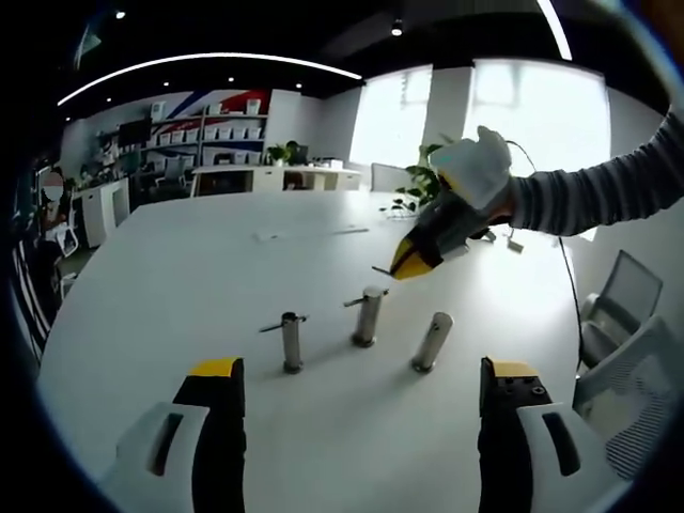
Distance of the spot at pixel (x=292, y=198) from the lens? 87.1 cm
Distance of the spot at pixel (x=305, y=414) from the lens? 14.9 cm
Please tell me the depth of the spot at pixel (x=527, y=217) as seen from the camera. 20.0 cm
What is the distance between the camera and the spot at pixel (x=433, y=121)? 243.5 cm
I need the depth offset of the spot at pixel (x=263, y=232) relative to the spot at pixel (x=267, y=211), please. -16.9 cm
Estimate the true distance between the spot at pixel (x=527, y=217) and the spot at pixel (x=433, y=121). 297.3 cm
